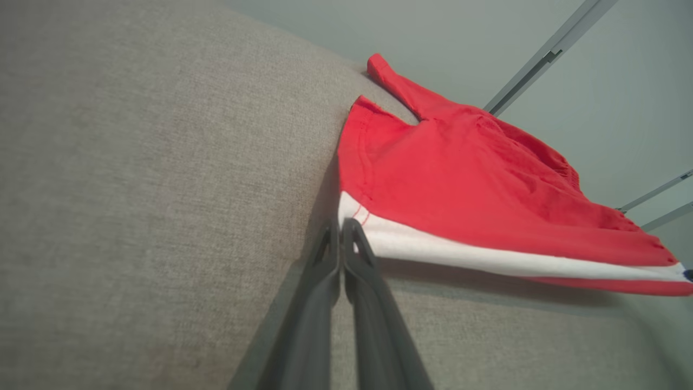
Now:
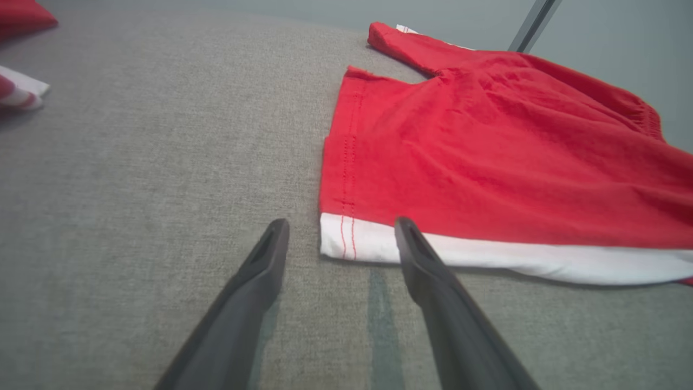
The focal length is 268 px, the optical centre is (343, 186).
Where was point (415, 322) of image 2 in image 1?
out of view
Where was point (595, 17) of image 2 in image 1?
[564, 94]
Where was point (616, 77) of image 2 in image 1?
[565, 147]
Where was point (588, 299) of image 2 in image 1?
out of view
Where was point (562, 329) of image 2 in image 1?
out of view
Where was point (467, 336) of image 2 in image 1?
on the gripper
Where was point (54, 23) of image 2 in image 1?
out of view
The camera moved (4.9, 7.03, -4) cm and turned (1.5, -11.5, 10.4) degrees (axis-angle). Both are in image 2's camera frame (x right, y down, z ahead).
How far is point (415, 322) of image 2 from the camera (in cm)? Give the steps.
Match in image 1: out of view, so can't triangulate
Estimated depth ≈ 11.5 cm
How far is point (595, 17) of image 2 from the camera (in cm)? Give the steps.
Match in image 1: (564, 94)
Lens distortion: too large to triangulate
Estimated depth ≈ 62.7 cm
